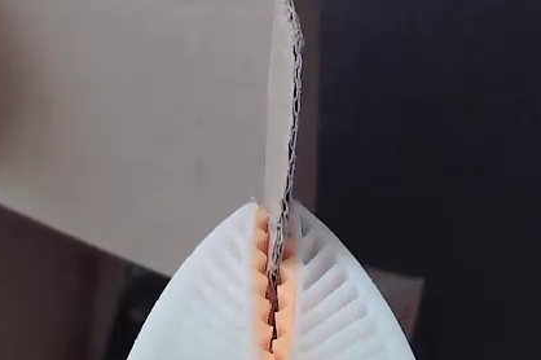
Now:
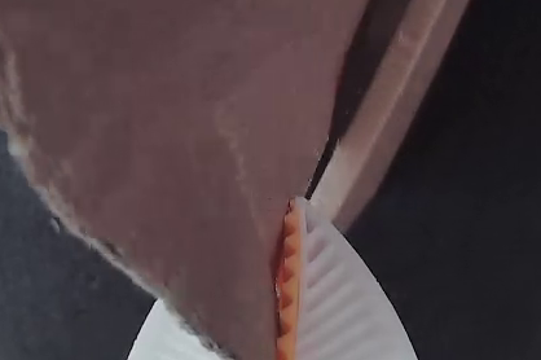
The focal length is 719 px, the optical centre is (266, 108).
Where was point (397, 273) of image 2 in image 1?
out of view
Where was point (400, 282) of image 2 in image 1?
out of view
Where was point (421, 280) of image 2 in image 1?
out of view
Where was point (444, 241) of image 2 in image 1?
out of view
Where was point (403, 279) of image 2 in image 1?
out of view
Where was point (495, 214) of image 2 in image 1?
out of view
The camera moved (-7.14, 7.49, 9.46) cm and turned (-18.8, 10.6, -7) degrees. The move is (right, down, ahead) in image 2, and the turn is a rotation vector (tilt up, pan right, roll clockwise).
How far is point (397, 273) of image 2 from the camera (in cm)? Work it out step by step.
In image 1: out of view, so can't triangulate
Depth by eye ≈ 22.2 cm
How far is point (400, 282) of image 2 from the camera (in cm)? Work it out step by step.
In image 1: out of view, so can't triangulate
Depth by eye ≈ 22.2 cm
